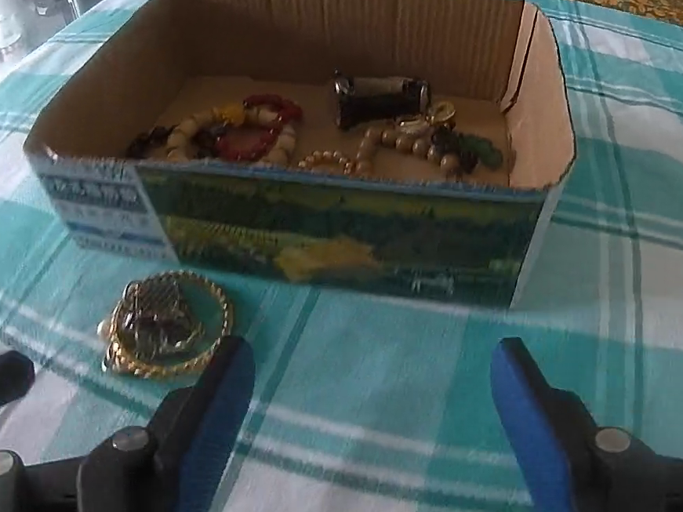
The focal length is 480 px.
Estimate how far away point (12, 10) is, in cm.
198.7
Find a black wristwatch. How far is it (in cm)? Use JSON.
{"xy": [379, 97], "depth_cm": 32.5}
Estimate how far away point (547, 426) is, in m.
0.080
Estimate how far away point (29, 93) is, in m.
0.412
